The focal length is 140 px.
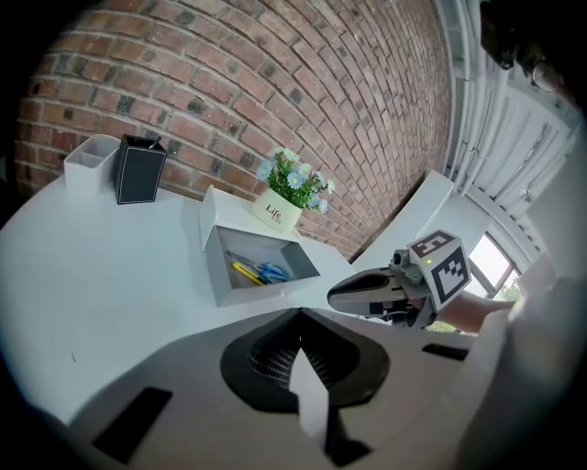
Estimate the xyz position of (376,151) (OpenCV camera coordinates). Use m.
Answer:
(0.409, -0.436, 0.565)

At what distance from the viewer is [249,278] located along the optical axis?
25.7 cm

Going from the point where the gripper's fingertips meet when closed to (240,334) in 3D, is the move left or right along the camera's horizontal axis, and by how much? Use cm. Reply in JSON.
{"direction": "left", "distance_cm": 3.7}

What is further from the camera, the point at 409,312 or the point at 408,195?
the point at 408,195

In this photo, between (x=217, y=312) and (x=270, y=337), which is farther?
(x=217, y=312)

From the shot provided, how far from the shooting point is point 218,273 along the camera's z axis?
18.8 cm

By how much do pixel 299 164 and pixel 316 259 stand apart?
0.374 meters

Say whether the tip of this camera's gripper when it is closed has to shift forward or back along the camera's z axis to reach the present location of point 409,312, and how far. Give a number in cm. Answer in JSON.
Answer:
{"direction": "forward", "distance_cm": 3.3}

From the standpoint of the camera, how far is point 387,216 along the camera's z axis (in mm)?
1191

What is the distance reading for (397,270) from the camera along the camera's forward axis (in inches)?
6.88

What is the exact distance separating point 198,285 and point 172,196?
0.886 feet

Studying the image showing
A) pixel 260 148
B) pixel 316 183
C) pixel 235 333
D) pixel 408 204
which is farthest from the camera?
pixel 408 204

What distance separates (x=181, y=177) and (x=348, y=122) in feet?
1.931

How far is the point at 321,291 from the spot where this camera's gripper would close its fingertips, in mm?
312

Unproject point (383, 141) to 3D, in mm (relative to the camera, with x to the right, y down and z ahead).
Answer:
(449, -486, 541)

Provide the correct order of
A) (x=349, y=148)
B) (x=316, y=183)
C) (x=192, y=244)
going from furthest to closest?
(x=349, y=148) → (x=316, y=183) → (x=192, y=244)

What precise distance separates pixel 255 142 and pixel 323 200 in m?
0.255

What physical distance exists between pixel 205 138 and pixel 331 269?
631mm

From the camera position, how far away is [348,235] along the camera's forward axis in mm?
1020

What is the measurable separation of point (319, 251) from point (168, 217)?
0.590 meters

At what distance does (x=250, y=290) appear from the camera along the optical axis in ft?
0.606

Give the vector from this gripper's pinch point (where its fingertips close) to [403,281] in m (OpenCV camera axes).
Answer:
(0.136, 0.004, 0.041)

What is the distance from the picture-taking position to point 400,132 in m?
0.540

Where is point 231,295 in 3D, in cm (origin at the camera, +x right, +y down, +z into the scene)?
(-8.4, 7.6, 16.6)

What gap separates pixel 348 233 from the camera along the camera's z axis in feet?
3.254

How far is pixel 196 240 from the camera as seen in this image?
0.248 m

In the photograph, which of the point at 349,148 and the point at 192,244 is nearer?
the point at 192,244
